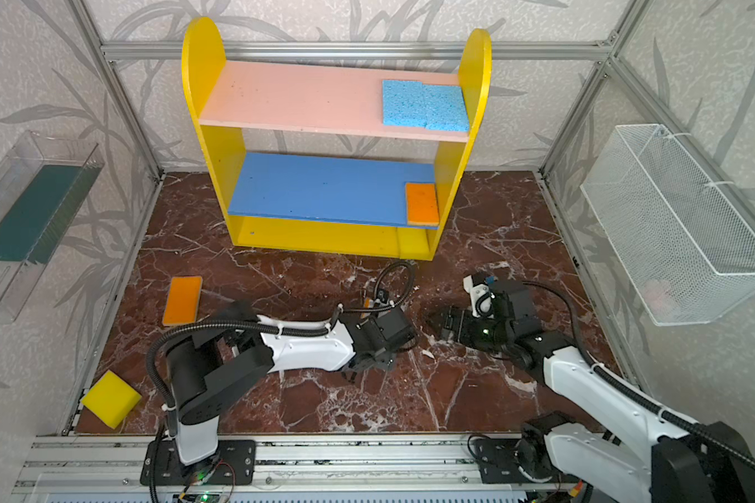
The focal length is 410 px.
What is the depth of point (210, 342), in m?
0.485
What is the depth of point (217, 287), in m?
0.993
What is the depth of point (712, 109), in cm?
74.4
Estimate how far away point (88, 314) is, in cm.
94.7
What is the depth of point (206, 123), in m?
0.765
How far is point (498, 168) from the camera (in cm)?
127.3
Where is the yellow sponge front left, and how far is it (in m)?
(111, 398), 0.808 m
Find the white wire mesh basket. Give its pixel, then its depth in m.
(691, 255), 0.636 m
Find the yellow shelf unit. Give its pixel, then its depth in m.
(366, 160), 1.236 m
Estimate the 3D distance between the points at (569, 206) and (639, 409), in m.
0.812
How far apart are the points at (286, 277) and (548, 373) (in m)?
0.596
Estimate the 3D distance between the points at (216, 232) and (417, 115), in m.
0.631
